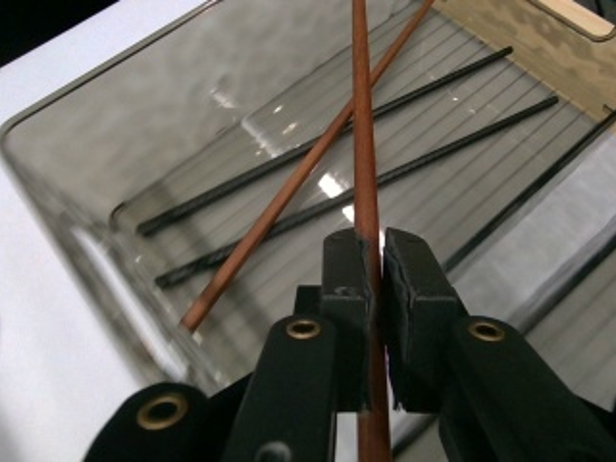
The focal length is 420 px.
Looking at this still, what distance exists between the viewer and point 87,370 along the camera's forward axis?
20.4 cm

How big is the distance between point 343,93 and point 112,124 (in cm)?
12.8

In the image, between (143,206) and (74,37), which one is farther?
(74,37)

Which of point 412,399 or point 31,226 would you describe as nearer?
point 412,399

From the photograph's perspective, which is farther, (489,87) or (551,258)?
(489,87)

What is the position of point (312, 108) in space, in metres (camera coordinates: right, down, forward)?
(0.003, -0.073, 0.249)

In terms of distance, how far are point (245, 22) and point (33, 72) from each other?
6.89 inches

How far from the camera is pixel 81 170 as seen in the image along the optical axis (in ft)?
0.674

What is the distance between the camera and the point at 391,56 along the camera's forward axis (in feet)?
0.824

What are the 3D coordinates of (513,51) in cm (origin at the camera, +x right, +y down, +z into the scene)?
(12.4, -10.9, 24.6)

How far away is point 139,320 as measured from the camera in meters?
0.210

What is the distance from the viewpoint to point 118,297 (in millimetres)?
216

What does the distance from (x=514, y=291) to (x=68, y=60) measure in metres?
0.314

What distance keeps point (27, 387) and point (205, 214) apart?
117 millimetres

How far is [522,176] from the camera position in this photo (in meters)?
0.215

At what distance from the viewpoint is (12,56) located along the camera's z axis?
30.8cm

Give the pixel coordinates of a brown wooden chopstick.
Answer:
(364, 145)

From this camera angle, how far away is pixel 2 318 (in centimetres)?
22.0
